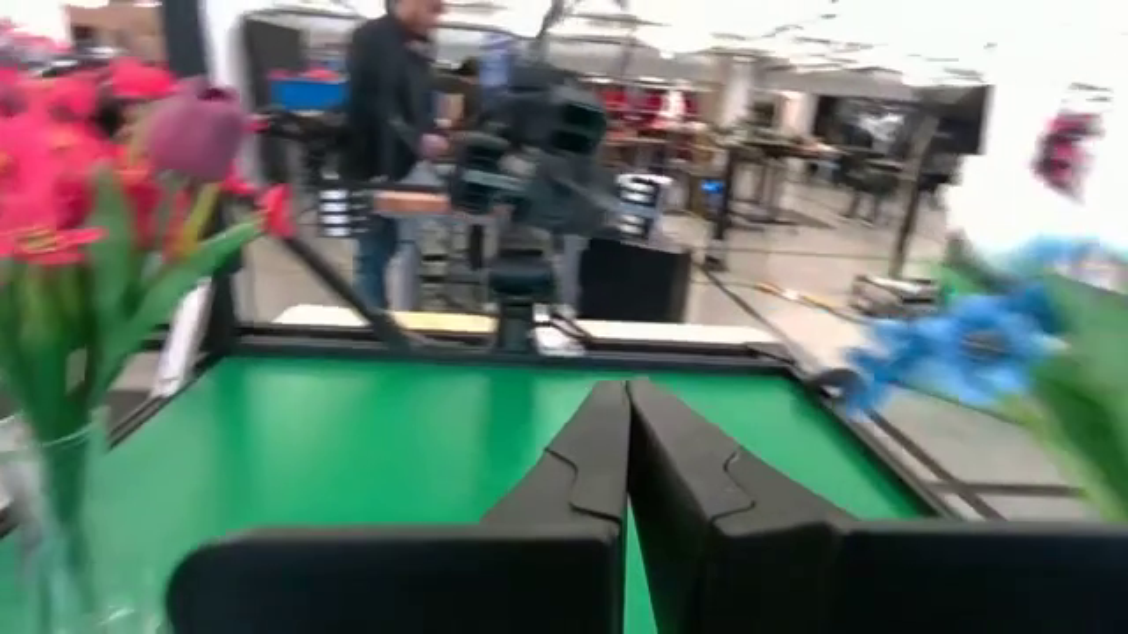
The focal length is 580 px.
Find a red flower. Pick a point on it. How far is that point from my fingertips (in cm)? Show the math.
Where the fingertips would meet: pixel (617, 411), depth ≈ 10.9 cm
Red flower: pixel (275, 205), depth ≈ 35.6 cm
Ahead = object depth − fingertip depth = 35.6 − 10.9 = 24.7 cm
Right of the fingertips ≈ -18.8 cm
Down from the fingertips ≈ -8.6 cm
Total distance = √(ahead² + right² + down²) = √(24.7² + (-18.8)² + (-8.6)²) = 32.2 cm
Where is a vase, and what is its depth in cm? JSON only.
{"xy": [48, 469], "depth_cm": 28.6}
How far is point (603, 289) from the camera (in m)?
2.71
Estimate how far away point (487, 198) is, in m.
0.46
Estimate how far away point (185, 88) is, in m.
0.23
